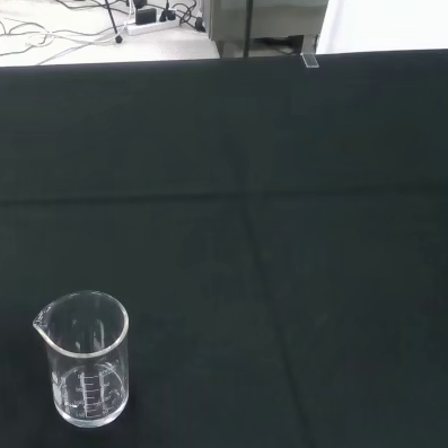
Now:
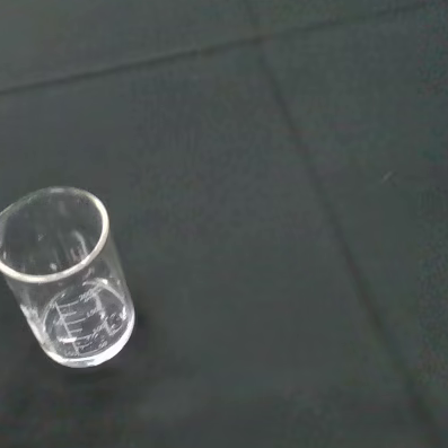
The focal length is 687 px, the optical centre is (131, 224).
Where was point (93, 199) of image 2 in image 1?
[118, 303]
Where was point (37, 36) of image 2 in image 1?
[70, 159]
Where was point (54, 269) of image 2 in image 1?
[79, 348]
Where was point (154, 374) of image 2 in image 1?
[139, 440]
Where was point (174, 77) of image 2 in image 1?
[175, 212]
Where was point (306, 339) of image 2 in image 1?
[253, 430]
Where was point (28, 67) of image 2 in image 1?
[61, 183]
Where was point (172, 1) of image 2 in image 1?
[179, 150]
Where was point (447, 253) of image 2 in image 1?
[360, 382]
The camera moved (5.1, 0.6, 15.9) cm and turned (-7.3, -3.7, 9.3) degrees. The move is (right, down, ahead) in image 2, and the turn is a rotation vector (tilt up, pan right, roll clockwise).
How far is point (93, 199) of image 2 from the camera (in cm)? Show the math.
In image 1: (118, 303)
Lens distortion: small
Corrected for the turn = (118, 303) rotated by (7.3, 3.7, -9.3) degrees = (168, 213)
Parallax in x = 168 - 93 = 75 px
Pixels from centre = 168 - 131 = 37 px
Depth = (focal length * move right - pixels from centre * move ahead) / parallax = (687 * 5.1 - 37 * 15.9) / 75 = (3503.7 - 588.3) / 75 = 2915.4 / 75 = 38.9 cm
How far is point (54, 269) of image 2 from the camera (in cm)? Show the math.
In image 1: (79, 348)
Lens distortion: small
Corrected for the turn = (79, 348) rotated by (7.3, 3.7, -9.3) degrees = (137, 262)
Parallax in x = 137 - 54 = 83 px
Pixels from centre = 137 - 131 = 6 px
Depth = (focal length * move right - pixels from centre * move ahead) / parallax = (687 * 5.1 - 6 * 15.9) / 83 = (3503.7 - 95.4) / 83 = 3408.3 / 83 = 41.1 cm
